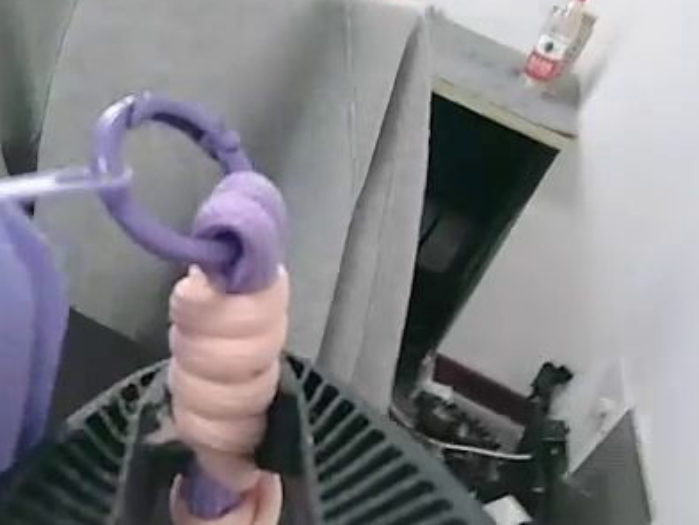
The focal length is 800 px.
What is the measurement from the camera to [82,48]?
1.975 feet

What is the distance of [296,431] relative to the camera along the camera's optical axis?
110 millimetres

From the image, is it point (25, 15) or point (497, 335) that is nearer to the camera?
point (25, 15)

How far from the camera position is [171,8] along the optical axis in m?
0.594

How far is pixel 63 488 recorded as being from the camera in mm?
97

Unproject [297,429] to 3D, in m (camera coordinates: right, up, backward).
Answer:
(-0.007, -0.023, -0.110)

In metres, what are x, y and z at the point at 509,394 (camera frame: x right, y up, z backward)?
(0.365, -0.301, -1.872)

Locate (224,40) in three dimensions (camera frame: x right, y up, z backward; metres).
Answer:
(-0.096, 0.171, -0.609)

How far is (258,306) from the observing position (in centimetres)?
11.0

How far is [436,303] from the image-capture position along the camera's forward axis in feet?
6.373

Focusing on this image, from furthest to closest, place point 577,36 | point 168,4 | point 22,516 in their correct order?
point 577,36, point 168,4, point 22,516

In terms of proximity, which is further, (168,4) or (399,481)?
(168,4)

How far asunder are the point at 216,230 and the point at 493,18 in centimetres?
181.0

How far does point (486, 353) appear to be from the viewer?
188.9cm

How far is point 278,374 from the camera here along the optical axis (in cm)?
11.5

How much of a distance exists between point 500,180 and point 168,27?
1287mm

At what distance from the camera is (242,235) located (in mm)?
106

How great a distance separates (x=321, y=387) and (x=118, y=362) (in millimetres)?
413

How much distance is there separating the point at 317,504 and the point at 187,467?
28 millimetres

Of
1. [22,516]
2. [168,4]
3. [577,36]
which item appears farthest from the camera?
[577,36]

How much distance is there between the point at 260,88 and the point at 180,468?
0.544 metres

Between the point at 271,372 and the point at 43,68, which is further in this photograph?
the point at 43,68

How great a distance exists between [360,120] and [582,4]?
1228 millimetres
